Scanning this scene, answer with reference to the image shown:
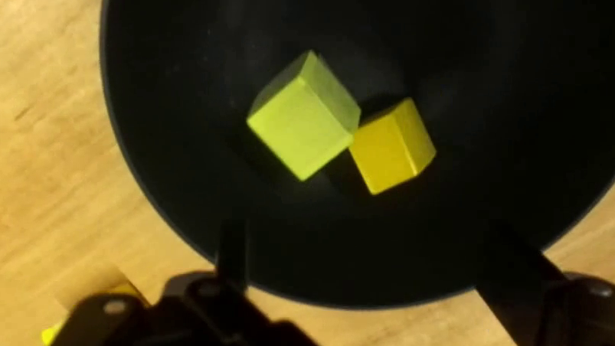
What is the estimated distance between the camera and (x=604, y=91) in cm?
19.7

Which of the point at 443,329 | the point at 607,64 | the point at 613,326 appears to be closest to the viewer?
the point at 613,326

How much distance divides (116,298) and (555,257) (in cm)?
23.4

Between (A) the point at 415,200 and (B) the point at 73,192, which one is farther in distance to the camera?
(B) the point at 73,192

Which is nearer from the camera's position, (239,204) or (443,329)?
(239,204)

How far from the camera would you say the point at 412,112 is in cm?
23.0

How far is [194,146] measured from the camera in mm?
212

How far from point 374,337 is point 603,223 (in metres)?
0.124

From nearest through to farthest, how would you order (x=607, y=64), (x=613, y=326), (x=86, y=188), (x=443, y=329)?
(x=613, y=326), (x=607, y=64), (x=86, y=188), (x=443, y=329)

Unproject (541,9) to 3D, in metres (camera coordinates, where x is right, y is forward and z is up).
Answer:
(0.083, 0.209, 0.058)

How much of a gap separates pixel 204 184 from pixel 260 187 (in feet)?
0.093

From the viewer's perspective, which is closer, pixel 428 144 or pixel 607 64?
pixel 607 64

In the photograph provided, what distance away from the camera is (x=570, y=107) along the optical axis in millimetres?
208

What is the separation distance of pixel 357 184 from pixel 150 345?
150 mm

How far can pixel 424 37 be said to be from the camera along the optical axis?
22.9 centimetres

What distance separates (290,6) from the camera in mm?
221

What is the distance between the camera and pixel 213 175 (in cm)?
21.6

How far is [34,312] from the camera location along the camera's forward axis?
289 millimetres

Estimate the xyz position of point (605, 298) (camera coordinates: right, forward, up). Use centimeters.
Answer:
(6.2, 12.1, -2.7)

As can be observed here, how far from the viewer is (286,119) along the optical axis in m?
0.202

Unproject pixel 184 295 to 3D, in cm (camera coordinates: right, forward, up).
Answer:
(-2.6, 11.6, -2.6)

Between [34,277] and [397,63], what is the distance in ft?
0.683

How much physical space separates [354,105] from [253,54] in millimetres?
45
